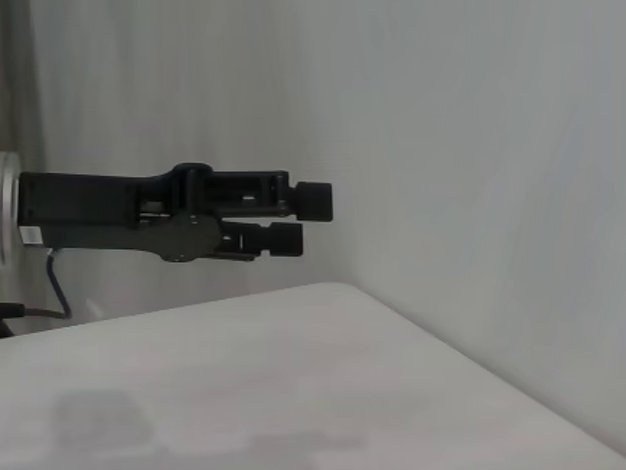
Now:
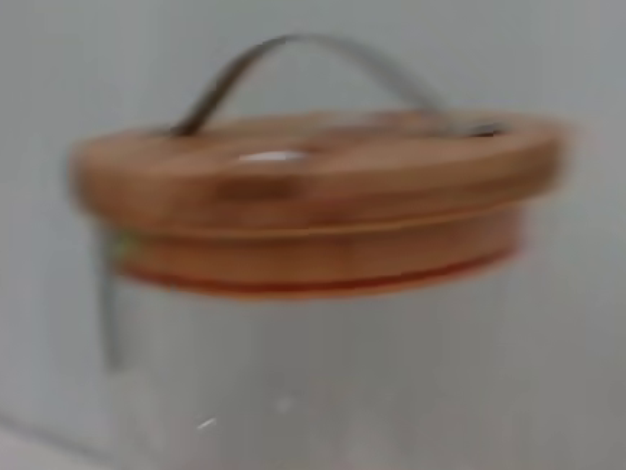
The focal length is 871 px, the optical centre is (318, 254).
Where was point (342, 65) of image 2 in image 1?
out of view
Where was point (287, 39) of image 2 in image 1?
out of view
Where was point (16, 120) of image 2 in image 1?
[529, 4]
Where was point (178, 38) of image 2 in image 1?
out of view
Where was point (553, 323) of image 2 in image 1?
out of view
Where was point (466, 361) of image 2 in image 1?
out of view
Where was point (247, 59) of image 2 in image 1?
out of view
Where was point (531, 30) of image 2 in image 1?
out of view
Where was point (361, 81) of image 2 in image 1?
out of view
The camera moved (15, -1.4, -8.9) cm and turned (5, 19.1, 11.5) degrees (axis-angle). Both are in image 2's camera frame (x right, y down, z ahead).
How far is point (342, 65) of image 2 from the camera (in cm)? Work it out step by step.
Match in image 1: out of view, so can't triangulate
Depth by eye ≈ 50.2 cm
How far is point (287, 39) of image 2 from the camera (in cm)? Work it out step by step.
Match in image 1: out of view, so can't triangulate
Depth by eye ≈ 51.2 cm
